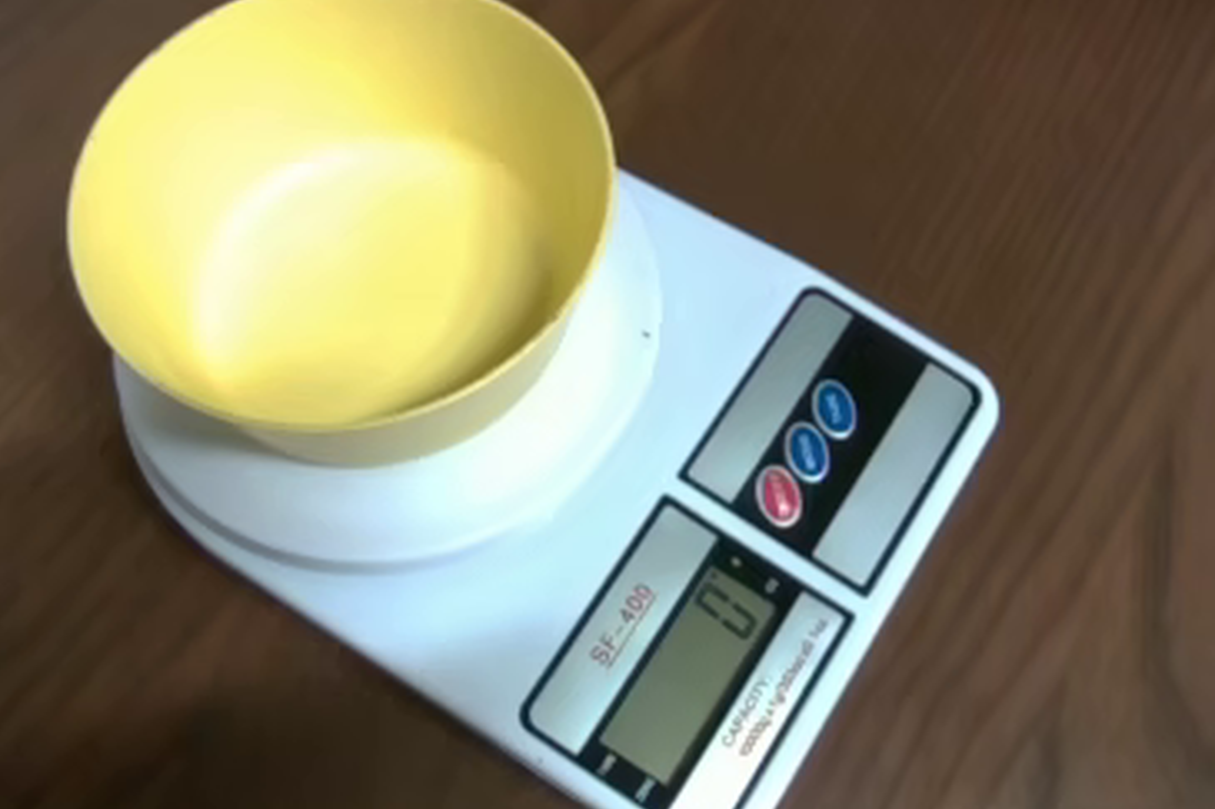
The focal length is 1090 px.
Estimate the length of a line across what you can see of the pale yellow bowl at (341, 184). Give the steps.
True span ~ 11.4 cm
Edge pixels: (114, 93), (570, 312)
Span in the image = sqrt((570 - 114)**2 + (312 - 93)**2) = 506 px
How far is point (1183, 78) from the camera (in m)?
0.336
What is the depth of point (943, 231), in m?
0.320
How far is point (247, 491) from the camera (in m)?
0.261
